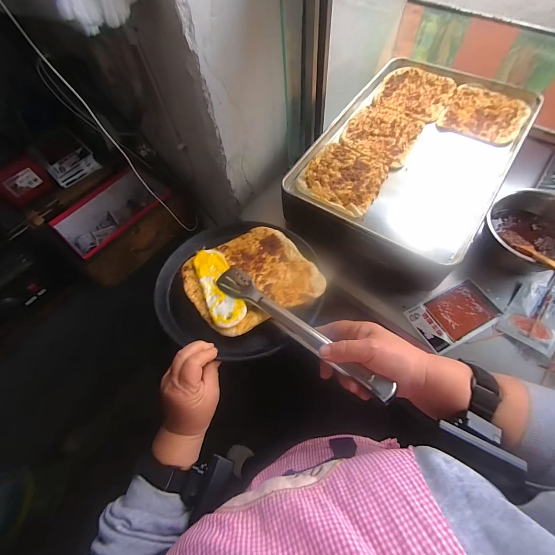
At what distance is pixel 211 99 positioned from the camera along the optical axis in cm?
53.3

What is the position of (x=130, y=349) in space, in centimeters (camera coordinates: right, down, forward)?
(-66.2, 32.2, 126.0)

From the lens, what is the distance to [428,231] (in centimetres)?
72.2

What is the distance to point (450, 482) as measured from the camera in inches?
8.52

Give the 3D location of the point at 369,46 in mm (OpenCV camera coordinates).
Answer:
(294, -740, 899)

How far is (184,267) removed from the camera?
1.527 ft

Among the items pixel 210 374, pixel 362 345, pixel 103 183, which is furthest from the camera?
pixel 103 183

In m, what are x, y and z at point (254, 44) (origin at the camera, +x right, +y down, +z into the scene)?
(-0.044, -0.446, 0.536)

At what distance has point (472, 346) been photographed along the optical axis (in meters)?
0.562

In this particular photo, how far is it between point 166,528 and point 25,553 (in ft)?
4.164

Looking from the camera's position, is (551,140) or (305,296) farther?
(551,140)

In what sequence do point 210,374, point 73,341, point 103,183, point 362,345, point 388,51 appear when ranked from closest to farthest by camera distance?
point 362,345
point 210,374
point 103,183
point 388,51
point 73,341

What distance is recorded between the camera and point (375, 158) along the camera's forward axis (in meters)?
0.675

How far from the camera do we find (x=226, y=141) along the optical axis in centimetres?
62.1

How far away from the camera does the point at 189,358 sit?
0.333m

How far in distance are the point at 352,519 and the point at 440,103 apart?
91.0 cm

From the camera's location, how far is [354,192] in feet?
2.067

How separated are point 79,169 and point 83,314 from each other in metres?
0.504

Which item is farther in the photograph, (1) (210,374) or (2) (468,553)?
(1) (210,374)

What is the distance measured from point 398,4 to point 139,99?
0.790 metres

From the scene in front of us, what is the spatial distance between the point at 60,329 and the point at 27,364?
0.412 feet

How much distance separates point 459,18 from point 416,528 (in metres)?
1.122

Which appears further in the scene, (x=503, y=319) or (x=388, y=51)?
(x=388, y=51)
